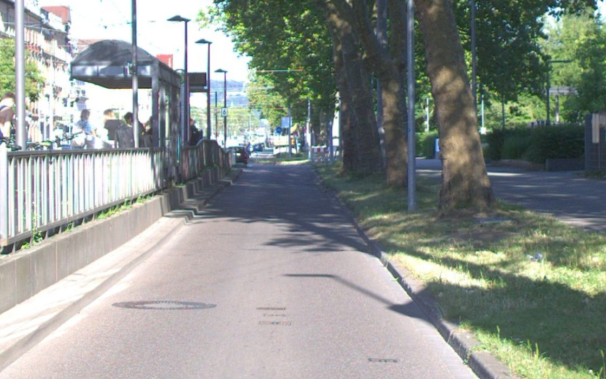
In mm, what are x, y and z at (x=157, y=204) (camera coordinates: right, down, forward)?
(-2419, 255, 30727)

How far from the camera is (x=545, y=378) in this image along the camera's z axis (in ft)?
39.7

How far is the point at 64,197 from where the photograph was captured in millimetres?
20027

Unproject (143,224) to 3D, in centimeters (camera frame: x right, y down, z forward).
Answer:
(-243, 54, 2822)

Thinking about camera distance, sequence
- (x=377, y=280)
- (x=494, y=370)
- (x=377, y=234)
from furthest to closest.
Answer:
(x=377, y=234)
(x=377, y=280)
(x=494, y=370)

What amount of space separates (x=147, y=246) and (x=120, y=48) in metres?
15.6

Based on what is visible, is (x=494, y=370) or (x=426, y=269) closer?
(x=494, y=370)

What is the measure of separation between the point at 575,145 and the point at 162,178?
3492cm

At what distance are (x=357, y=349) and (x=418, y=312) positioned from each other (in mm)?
3766

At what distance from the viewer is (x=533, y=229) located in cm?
2877

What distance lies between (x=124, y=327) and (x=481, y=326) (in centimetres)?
308

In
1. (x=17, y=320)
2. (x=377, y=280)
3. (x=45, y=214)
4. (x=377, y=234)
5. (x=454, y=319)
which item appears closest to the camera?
(x=17, y=320)

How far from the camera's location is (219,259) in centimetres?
2592

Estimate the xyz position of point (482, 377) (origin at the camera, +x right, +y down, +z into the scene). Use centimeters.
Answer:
(127, 132, 1319)

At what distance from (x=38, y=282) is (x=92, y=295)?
79 centimetres

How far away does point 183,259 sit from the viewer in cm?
2590

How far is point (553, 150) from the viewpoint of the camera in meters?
67.0

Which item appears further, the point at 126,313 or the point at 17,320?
the point at 126,313

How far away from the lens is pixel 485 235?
28.2 metres

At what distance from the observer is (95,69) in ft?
127

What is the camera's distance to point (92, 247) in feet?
70.4

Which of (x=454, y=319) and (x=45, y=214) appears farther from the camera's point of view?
(x=45, y=214)

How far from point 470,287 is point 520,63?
192 feet
